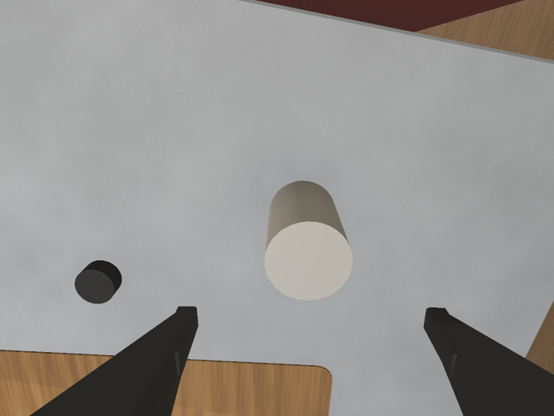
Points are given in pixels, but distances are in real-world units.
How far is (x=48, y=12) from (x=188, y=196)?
0.124m

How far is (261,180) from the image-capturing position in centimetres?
23.8

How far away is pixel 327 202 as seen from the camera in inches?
8.23

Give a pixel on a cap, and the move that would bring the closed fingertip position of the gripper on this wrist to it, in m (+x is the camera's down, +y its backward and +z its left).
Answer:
(98, 282), offset (0.004, -0.094, 0.129)

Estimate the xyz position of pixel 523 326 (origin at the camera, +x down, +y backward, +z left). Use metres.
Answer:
(0.083, -0.269, -0.173)

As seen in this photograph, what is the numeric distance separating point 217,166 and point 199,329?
0.121 m

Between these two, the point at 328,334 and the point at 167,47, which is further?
the point at 328,334

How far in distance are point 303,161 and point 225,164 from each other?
0.157 ft

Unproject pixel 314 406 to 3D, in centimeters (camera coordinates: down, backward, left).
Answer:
(15.2, -29.6, -2.9)

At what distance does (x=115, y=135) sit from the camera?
230mm

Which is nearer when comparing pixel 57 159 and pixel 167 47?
pixel 167 47

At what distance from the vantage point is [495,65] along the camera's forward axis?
21.3 cm

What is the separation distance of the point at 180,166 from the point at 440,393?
0.829 ft

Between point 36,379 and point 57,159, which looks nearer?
point 57,159

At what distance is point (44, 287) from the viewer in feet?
0.875

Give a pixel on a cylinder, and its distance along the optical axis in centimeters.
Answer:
[306, 243], 17.7 centimeters

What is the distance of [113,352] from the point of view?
11.19 inches

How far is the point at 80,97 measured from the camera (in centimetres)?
22.3

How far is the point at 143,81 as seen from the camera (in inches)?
8.63
